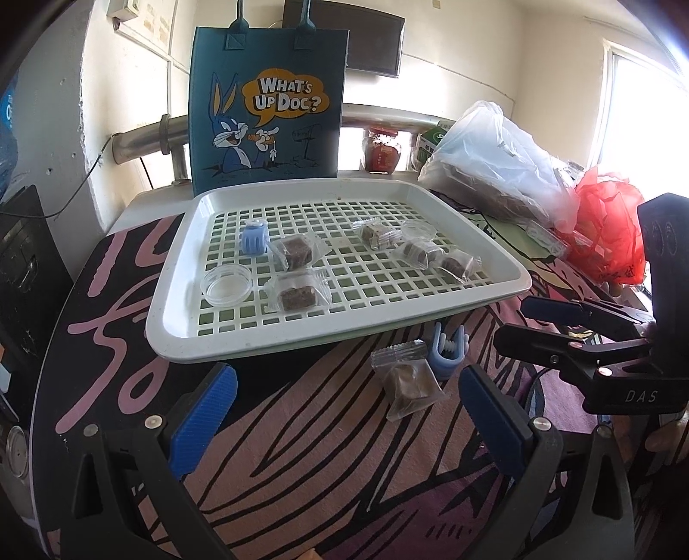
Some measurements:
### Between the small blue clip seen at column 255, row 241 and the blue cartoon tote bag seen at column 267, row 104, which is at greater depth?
The blue cartoon tote bag, I'd say.

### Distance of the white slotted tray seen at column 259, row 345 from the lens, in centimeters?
12.8 centimeters or so.

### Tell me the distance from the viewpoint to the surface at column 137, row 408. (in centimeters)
The camera is 11.6 centimeters from the surface at column 137, row 408.

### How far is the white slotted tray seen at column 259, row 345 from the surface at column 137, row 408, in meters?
roughly 0.100 meters

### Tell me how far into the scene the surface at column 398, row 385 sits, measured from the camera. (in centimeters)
About 14.0 centimeters.

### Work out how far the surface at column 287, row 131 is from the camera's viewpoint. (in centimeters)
It's roughly 37.5 centimeters from the lens.

